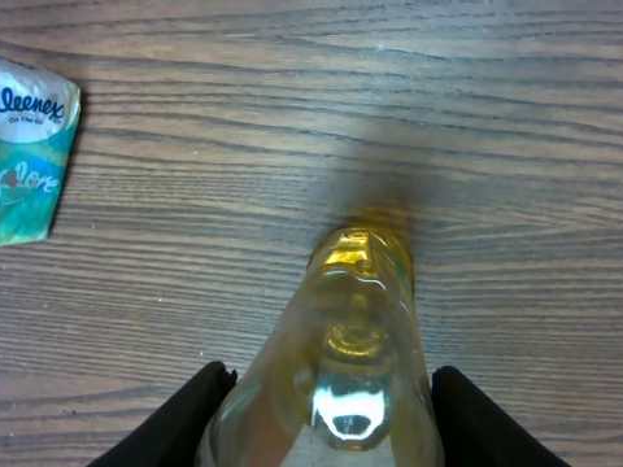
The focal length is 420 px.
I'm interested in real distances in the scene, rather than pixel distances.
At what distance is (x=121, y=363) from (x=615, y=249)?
23.4 cm

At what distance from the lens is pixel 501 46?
15.6 cm

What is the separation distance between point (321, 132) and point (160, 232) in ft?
0.286

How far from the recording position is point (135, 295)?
207mm

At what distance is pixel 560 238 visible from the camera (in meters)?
0.167

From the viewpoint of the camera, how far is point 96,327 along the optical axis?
8.47 inches

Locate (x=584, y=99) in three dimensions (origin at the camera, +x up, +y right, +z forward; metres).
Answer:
(0.052, 0.106, 0.155)

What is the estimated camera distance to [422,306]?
0.184 meters

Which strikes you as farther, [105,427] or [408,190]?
[105,427]

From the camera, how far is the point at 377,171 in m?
0.175

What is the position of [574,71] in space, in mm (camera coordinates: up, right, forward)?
(62, 101, 153)

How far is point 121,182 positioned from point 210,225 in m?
0.045

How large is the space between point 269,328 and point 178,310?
4.4 cm

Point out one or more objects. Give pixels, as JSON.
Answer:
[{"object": "rounded bottle", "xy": [354, 286]}]

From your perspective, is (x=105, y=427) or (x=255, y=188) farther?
(x=105, y=427)

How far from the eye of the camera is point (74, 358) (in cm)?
22.1

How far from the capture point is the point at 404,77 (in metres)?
0.165

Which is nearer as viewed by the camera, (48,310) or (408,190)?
(408,190)
